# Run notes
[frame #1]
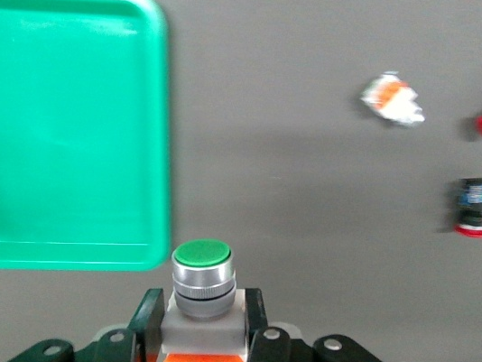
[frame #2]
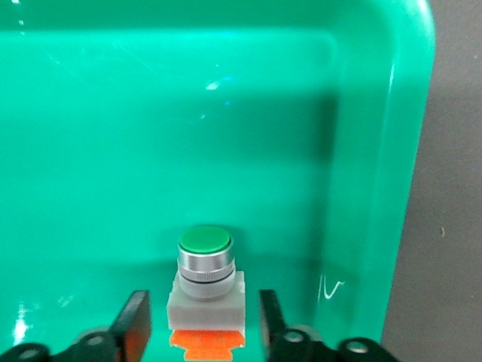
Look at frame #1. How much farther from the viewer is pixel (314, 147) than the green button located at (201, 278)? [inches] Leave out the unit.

12.0

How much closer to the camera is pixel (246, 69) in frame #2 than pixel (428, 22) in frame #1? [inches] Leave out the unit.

10.0

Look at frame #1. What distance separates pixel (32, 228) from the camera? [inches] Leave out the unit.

17.7

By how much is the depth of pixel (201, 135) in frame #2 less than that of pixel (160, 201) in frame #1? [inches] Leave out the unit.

10.3

